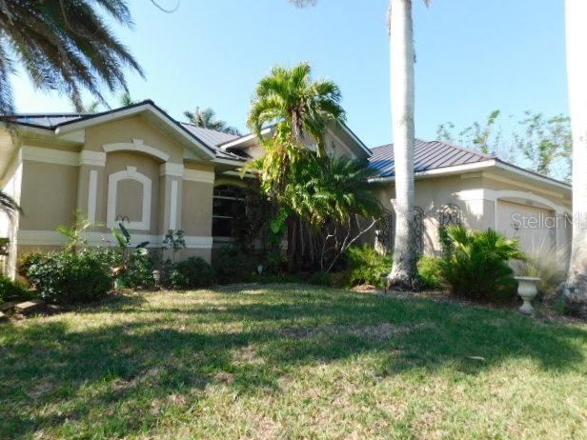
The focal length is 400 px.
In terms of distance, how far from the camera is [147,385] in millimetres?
3883

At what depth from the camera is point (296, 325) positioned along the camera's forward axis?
6.12 m

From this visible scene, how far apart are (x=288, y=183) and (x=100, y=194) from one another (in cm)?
498

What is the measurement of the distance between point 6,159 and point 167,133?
17.4 feet

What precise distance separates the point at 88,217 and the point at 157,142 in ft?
9.11

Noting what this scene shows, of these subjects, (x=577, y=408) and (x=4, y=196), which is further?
(x=4, y=196)

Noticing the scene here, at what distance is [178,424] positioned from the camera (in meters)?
3.21

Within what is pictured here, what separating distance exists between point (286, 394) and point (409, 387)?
4.06 ft

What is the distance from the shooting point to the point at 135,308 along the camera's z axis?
742 cm

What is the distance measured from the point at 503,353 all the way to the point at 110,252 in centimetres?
839

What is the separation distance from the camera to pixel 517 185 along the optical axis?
1320 cm

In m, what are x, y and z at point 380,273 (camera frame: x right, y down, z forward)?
(2.36, 1.45, 10.91)

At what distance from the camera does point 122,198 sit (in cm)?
1098

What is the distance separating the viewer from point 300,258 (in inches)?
517

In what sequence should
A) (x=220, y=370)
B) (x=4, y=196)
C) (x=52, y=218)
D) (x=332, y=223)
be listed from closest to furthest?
1. (x=220, y=370)
2. (x=4, y=196)
3. (x=52, y=218)
4. (x=332, y=223)

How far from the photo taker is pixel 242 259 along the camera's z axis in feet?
39.2

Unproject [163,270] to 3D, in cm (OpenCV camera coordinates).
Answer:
(-330, 127, 1032)

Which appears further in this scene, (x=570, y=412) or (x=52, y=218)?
(x=52, y=218)

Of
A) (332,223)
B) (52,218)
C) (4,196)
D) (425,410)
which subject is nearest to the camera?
(425,410)

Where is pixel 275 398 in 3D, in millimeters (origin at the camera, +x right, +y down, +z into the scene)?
(-159, 1619, 3671)

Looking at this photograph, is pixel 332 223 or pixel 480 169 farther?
pixel 332 223

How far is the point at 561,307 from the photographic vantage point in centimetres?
807

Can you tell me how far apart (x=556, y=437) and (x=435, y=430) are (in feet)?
3.02
